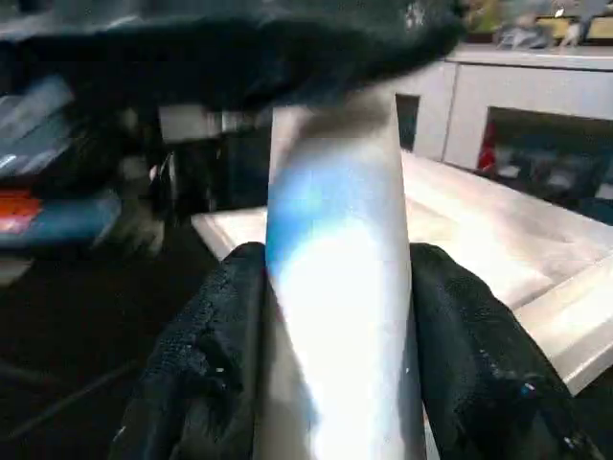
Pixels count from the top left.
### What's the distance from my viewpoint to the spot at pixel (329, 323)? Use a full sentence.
The distance from the camera to the spot at pixel (329, 323) is 0.084 m.

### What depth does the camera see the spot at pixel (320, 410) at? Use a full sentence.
Measured from the camera, the spot at pixel (320, 410) is 0.078 m away.

